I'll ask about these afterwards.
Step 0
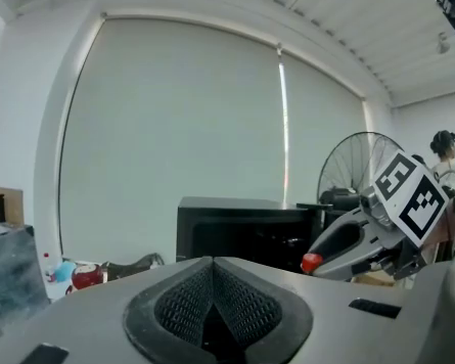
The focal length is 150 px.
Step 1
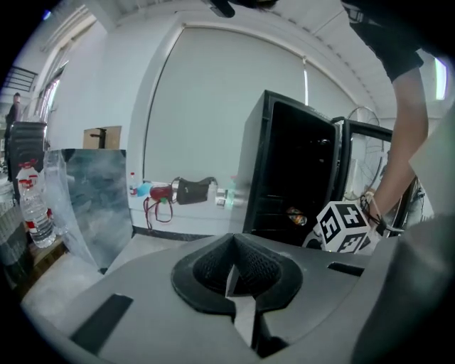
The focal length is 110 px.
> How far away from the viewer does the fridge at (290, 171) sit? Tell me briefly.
The fridge at (290, 171) sits about 0.617 metres away.
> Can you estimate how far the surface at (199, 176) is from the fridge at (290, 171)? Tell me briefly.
Straight line: 0.797 metres.
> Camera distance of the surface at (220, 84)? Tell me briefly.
The surface at (220, 84) sits about 0.856 metres away.
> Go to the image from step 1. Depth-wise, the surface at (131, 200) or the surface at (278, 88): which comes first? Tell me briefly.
Going with the surface at (131, 200).
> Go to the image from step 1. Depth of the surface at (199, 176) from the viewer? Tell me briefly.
I'd say 1.038 metres.
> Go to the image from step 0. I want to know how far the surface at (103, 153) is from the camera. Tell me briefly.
It's 0.826 metres away.
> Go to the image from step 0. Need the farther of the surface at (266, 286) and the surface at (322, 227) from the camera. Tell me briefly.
The more distant is the surface at (322, 227).
